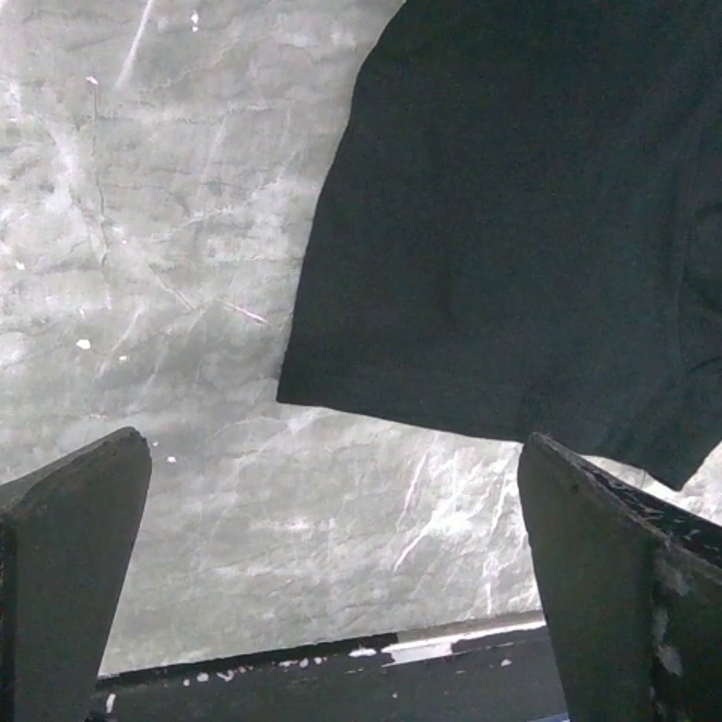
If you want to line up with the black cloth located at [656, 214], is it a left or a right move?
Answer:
right
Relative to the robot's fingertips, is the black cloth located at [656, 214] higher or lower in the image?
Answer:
higher
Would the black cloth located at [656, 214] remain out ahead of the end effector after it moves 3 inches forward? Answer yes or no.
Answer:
yes
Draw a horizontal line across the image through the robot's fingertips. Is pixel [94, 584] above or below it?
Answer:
below
